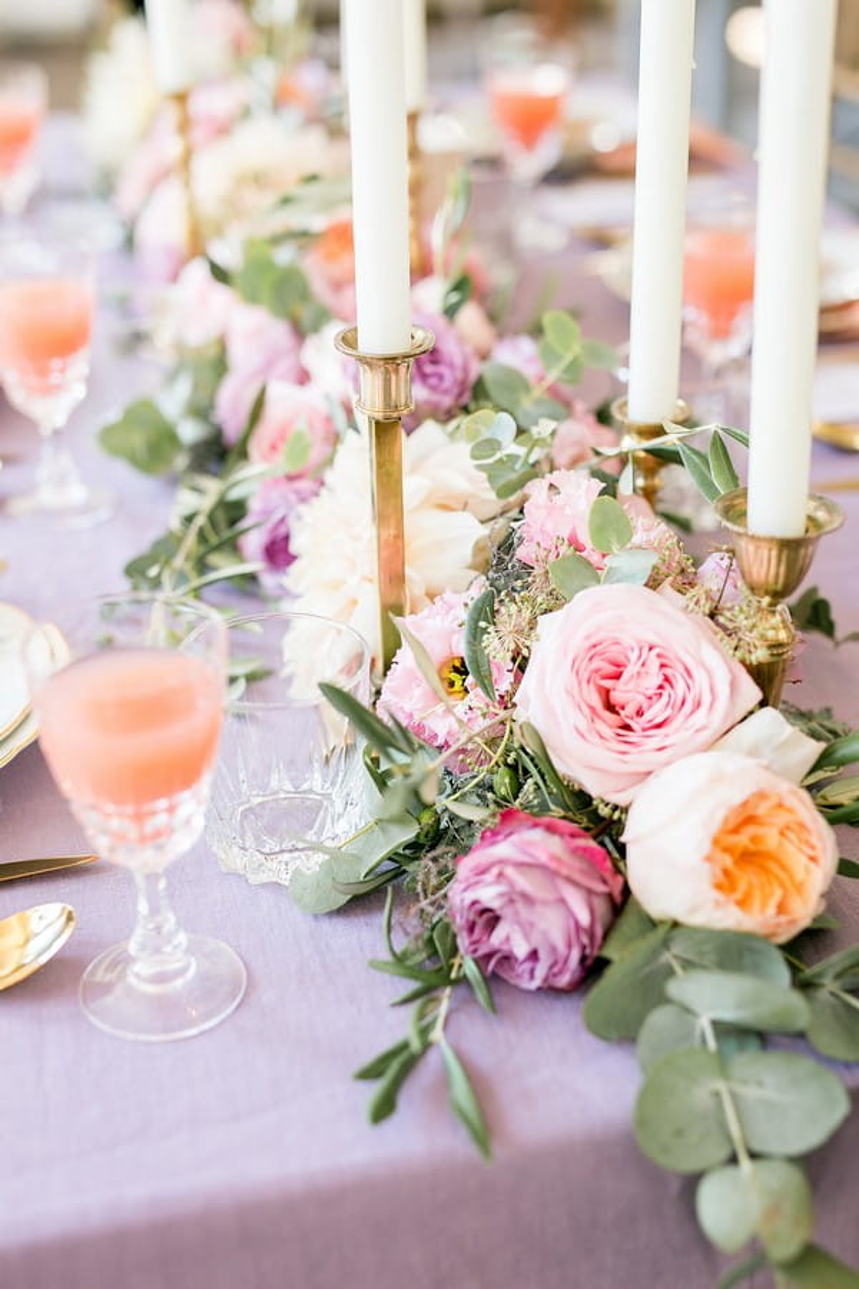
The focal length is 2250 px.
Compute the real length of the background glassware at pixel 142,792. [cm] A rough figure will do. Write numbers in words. fifteen centimetres
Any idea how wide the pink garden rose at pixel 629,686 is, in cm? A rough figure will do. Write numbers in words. eight centimetres
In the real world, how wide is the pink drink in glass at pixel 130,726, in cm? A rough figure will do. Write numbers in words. six centimetres
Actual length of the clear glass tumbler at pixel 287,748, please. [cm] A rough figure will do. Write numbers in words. ten centimetres
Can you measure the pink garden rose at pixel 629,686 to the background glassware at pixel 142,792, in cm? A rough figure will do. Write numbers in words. seventeen centimetres
